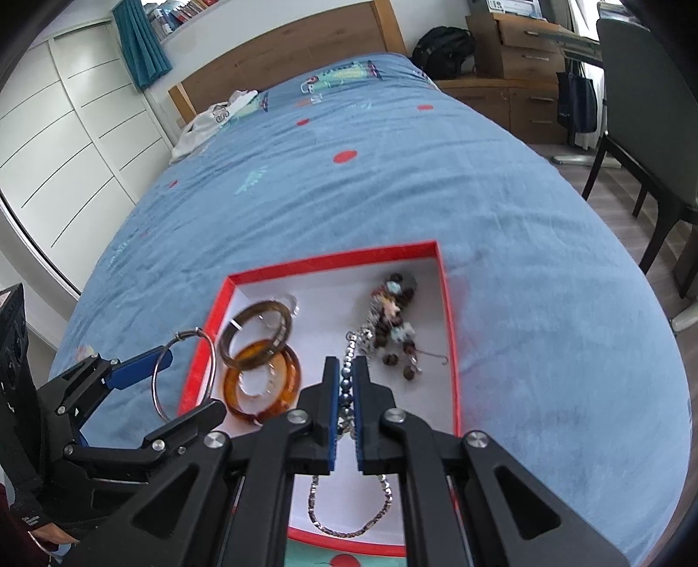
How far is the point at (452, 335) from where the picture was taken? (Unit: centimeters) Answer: I'd say 14.3 centimeters.
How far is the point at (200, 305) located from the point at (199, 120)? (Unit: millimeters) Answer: Close to 1506 millimeters.
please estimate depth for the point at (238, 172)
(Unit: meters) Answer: I'd say 0.553 meters.
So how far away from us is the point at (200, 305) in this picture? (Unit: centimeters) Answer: 28.6 centimeters from the camera.
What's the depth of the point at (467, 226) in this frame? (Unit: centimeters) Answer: Roughly 23.3 centimeters from the viewpoint.
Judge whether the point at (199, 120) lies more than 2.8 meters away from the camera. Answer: nope
